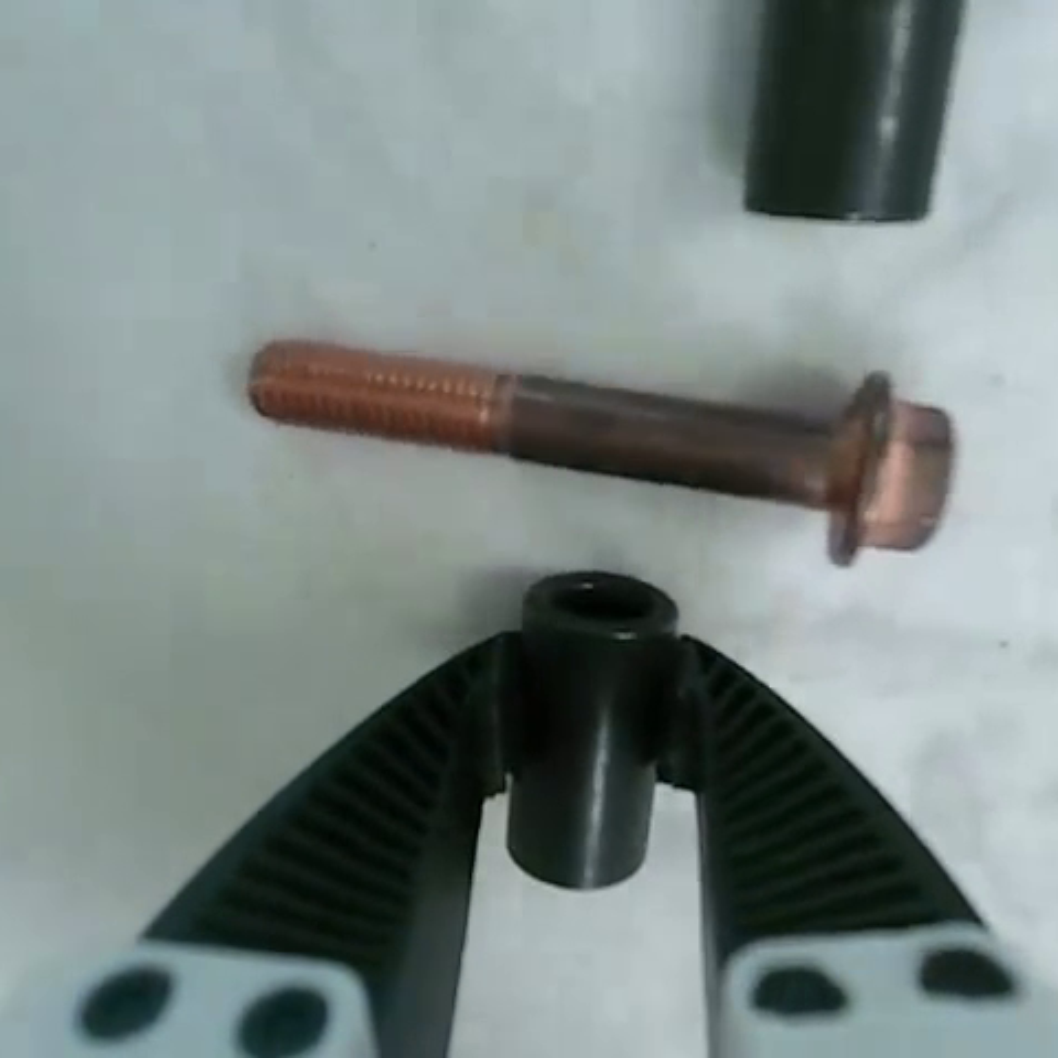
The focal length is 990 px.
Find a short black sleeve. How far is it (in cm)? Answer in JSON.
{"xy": [589, 776], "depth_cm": 12.5}
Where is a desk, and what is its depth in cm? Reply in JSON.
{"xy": [89, 179], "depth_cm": 12.4}
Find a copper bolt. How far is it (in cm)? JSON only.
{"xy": [594, 426], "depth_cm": 12.4}
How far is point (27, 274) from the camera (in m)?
0.129
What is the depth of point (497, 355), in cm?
12.9
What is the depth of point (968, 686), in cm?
14.0
